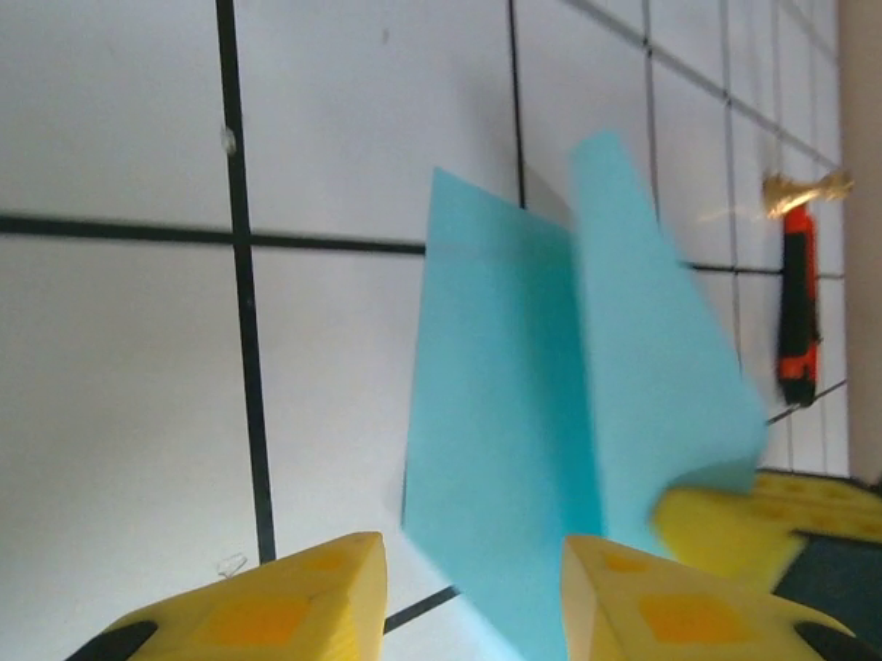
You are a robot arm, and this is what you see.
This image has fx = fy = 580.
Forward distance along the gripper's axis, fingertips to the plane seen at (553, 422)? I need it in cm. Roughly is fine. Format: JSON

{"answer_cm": 10}

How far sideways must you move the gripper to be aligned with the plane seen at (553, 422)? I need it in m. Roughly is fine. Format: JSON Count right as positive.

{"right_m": 0.03}

